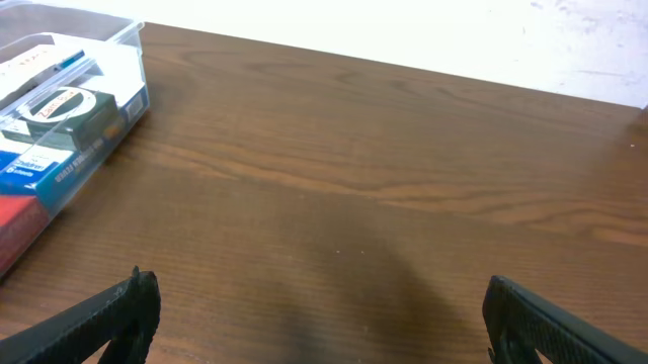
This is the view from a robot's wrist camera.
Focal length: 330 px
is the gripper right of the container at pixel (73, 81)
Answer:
Yep.
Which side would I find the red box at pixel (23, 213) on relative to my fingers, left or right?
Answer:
Left.
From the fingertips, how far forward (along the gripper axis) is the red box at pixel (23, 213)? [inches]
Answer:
5.0 in.
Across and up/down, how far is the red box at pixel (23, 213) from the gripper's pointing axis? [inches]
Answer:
Left 8.4 in; down 1.8 in.
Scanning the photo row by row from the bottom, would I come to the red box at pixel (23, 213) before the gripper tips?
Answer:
Nope.
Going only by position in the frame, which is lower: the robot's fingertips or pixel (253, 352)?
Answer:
Pixel (253, 352).
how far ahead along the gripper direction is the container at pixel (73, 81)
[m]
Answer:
0.265 m.
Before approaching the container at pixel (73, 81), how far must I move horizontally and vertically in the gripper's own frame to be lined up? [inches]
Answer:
Left 9.9 in; up 1.0 in.
